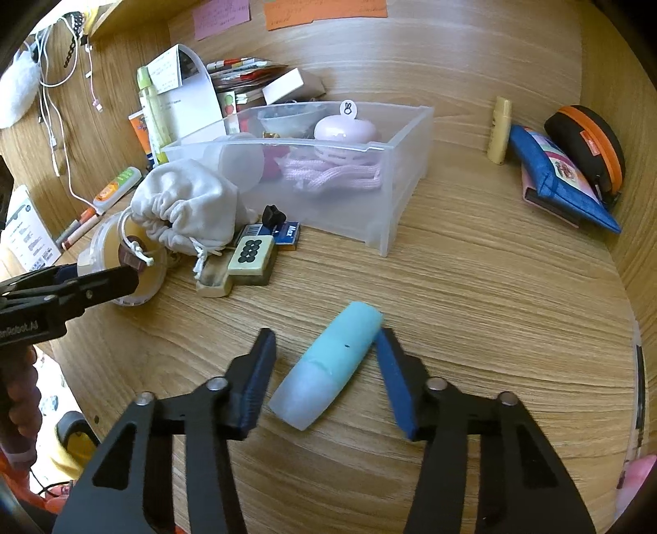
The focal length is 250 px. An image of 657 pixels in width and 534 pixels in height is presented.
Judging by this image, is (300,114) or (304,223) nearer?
(304,223)

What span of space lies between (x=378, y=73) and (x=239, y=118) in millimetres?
222

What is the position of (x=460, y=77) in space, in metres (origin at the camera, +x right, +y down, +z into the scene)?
(0.200, -0.287, 0.249)

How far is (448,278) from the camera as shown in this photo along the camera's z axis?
0.502 feet

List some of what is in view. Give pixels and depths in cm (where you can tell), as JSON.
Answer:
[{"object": "blue pouch", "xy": [561, 180]}, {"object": "frosted cap", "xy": [305, 395], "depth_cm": 9.8}, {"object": "orange-black case", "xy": [586, 144]}, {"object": "cable", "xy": [52, 139]}, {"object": "cream tube", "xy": [501, 127], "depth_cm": 23.8}, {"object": "clear plastic bin", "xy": [395, 165]}]

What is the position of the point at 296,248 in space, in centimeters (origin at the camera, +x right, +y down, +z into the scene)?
(-2.0, -1.8, 18.6)

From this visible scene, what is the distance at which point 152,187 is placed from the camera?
0.453 ft

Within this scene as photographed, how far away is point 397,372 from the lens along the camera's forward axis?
0.085m

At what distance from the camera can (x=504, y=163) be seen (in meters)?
0.284

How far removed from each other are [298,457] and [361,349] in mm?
59

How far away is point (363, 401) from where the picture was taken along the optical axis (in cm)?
10.8

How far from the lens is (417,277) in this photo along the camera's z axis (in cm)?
15.6

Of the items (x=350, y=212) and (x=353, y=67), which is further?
(x=353, y=67)

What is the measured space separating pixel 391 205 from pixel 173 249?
0.473 feet

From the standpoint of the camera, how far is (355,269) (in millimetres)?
167

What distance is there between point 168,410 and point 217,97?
1.380 feet

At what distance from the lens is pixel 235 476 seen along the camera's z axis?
0.273 feet

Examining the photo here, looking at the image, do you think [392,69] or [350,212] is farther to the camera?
[392,69]
